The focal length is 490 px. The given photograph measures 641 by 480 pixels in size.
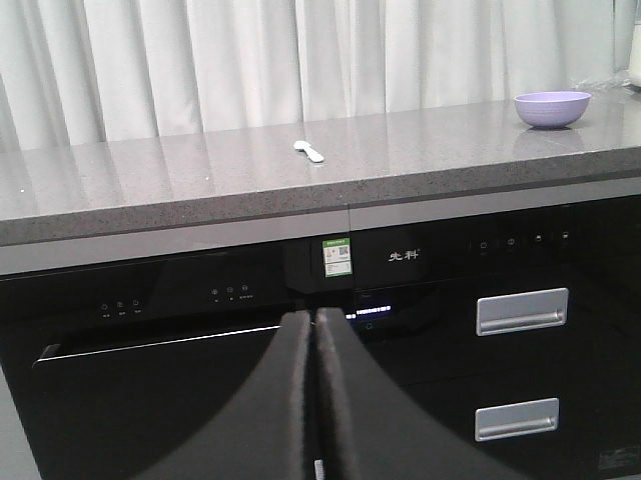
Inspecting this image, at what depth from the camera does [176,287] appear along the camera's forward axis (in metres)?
0.803

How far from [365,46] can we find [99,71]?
68.8 cm

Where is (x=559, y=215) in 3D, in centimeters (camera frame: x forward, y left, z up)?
(82.6, -41.5, 0.6)

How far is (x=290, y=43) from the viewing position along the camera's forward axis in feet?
4.250

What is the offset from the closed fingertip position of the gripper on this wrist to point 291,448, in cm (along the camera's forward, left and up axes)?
(-5.6, 0.2, 0.0)

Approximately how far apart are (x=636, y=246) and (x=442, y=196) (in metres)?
0.366

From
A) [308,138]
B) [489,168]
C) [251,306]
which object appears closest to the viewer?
[489,168]

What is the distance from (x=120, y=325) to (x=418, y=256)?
0.502 m

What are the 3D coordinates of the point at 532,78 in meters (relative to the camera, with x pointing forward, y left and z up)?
(1.379, -0.618, 0.389)

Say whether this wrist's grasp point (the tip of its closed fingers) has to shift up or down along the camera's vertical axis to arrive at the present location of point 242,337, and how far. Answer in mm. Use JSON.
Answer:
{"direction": "down", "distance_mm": 165}

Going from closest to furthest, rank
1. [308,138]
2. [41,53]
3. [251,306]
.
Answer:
1. [251,306]
2. [308,138]
3. [41,53]

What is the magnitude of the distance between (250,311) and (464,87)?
35.90 inches

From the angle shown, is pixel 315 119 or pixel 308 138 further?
pixel 315 119

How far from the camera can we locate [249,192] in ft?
2.464

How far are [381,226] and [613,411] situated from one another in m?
0.629

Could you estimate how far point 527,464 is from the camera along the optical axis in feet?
3.300

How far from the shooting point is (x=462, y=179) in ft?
2.529

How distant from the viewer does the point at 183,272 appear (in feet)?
2.609

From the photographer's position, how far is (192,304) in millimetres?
815

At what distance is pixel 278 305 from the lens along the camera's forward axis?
83.3cm

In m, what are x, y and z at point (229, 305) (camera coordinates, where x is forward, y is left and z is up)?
(0.823, 0.130, -0.144)

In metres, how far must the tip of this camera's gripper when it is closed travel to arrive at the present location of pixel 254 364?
0.764

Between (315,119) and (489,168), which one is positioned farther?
(315,119)

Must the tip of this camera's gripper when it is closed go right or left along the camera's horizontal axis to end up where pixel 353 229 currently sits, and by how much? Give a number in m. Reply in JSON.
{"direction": "right", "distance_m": 0.072}

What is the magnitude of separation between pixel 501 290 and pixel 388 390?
85.0cm

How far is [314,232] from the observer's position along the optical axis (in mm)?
794

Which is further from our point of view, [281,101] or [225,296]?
[281,101]
